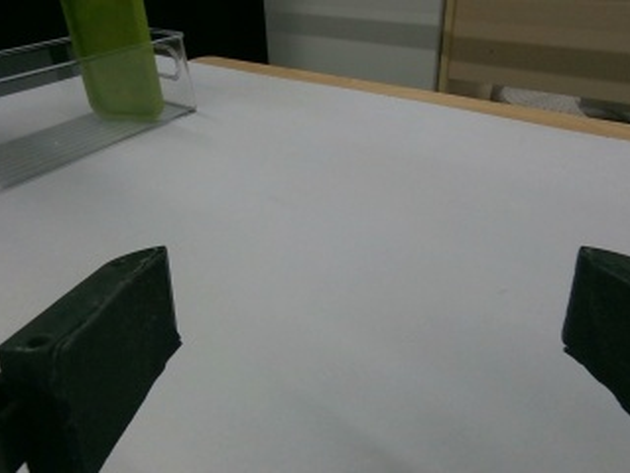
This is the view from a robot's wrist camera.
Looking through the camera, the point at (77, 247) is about 10.4 inches away.
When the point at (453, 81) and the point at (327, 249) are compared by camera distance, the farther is the point at (453, 81).
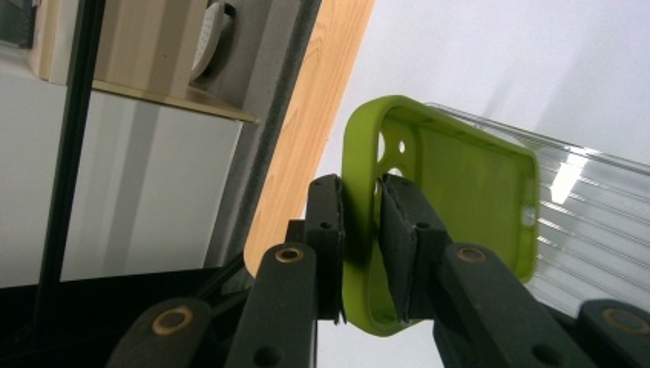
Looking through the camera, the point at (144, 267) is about 53.7 inches away.
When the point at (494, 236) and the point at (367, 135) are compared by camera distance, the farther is the point at (494, 236).
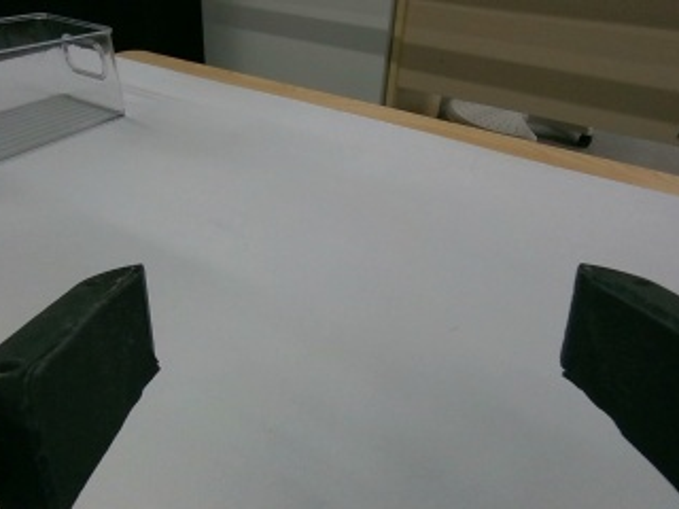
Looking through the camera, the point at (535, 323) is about 9.1 inches away.
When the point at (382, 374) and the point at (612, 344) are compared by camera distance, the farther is the point at (382, 374).
